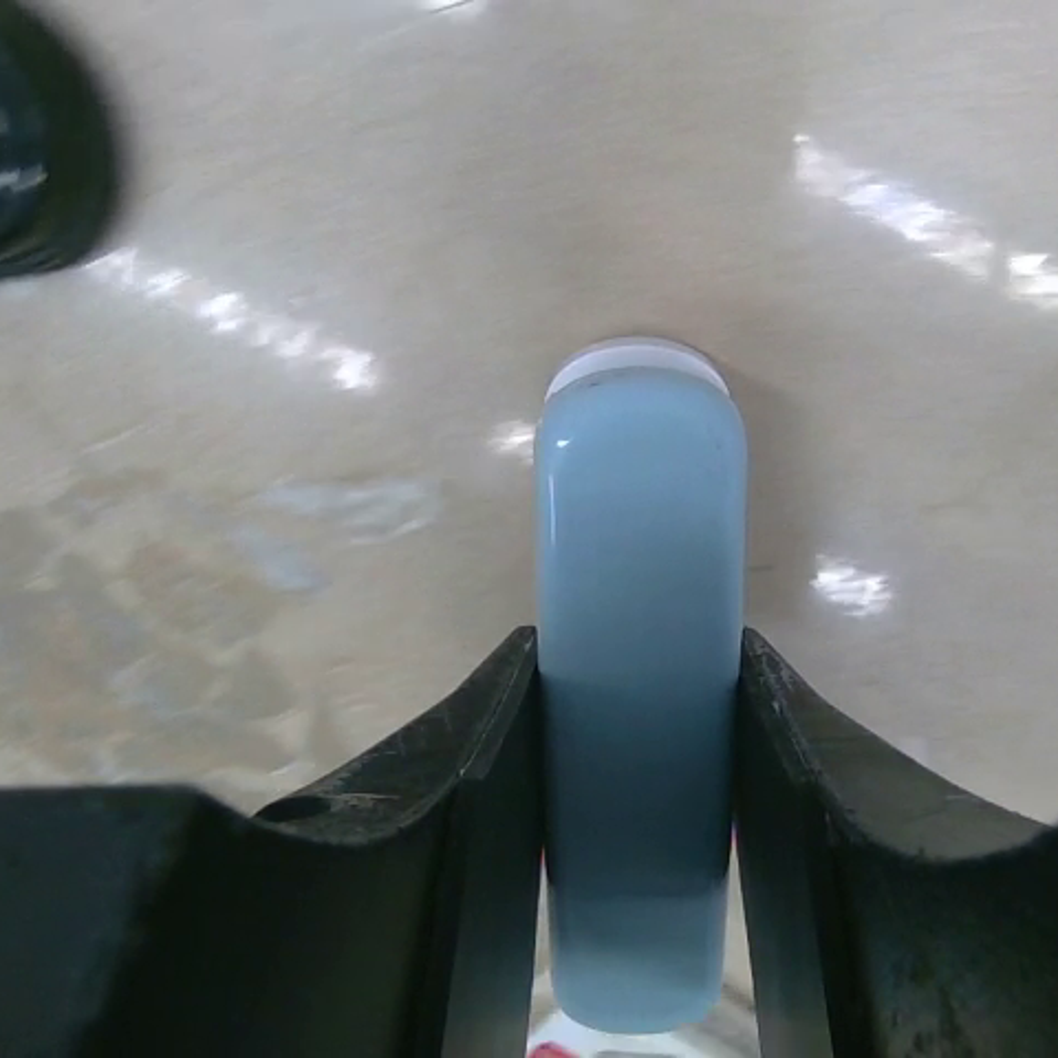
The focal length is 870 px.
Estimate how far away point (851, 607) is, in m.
0.16
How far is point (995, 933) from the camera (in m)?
0.04
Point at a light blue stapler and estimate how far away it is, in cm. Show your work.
Pixel: (635, 508)
Edges: (543, 685), (735, 685)
Size in pixels = 735 - 543 = 192 px
Real size ≈ 2.6 cm
Depth = focal length × real size / size in pixels = 870 × 2.6 / 192 = 11.8 cm
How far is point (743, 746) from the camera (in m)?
0.12
